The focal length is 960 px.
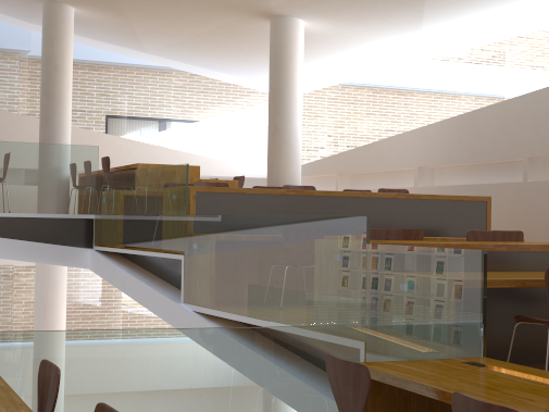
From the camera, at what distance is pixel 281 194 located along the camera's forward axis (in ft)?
28.8

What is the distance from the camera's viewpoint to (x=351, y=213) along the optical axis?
358 inches

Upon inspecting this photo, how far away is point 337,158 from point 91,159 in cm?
480

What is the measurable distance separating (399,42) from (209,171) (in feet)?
15.2

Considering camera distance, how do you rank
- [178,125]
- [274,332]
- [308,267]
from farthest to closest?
[178,125]
[308,267]
[274,332]

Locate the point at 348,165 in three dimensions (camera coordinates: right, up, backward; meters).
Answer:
(1.08, 0.59, -14.12)

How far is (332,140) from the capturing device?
14.9m

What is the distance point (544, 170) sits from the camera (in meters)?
10.5

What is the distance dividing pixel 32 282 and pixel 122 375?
438 inches

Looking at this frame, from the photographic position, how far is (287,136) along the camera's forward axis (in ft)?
39.0

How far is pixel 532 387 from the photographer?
4017mm

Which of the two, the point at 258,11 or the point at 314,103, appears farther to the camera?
the point at 314,103

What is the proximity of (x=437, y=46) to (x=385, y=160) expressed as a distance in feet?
5.78

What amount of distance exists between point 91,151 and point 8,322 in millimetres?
5274

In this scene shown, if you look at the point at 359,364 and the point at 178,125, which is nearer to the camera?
the point at 359,364

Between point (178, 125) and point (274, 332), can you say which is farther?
point (178, 125)

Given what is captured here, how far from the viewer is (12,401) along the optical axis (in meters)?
3.46

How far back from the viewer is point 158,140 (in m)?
15.9

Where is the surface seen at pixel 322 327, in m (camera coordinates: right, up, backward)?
(0.23, -0.59, -4.65)

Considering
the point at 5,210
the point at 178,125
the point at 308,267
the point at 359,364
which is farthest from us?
the point at 178,125

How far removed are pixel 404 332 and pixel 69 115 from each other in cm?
929

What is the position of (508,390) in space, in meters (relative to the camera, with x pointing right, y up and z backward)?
(0.95, -0.75, -3.92)

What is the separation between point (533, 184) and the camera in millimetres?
10284
